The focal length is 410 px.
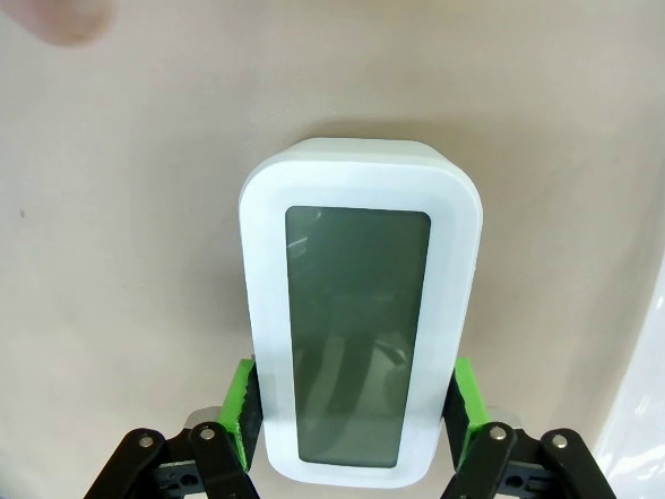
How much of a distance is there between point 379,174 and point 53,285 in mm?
197

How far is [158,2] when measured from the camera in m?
0.13

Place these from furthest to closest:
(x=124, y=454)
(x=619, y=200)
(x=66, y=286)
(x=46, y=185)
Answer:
(x=66, y=286) → (x=46, y=185) → (x=619, y=200) → (x=124, y=454)

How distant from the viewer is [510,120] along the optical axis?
137 millimetres

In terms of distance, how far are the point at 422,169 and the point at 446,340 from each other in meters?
0.05

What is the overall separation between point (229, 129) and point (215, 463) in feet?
0.39

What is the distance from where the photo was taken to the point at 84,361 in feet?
0.70

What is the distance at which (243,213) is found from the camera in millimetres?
106

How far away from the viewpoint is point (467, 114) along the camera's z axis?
138 millimetres

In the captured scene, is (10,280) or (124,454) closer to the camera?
(124,454)

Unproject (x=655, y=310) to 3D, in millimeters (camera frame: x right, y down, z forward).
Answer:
(159, 29, 155)

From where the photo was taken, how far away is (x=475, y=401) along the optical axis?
0.360ft

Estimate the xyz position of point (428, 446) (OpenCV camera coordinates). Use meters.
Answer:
(0.034, 0.070, 0.132)

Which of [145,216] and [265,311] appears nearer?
[265,311]

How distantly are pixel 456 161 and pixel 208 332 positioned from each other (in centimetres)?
13.6

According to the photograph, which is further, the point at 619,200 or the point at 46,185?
the point at 46,185

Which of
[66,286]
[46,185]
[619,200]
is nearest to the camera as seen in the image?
[619,200]

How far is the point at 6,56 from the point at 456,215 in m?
0.22

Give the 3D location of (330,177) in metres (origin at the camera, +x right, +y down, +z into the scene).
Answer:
(0.000, -0.018, 0.100)

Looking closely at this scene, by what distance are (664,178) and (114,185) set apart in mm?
244

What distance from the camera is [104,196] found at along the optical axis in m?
0.17

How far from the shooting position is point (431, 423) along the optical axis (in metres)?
0.13

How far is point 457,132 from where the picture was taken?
0.14 m
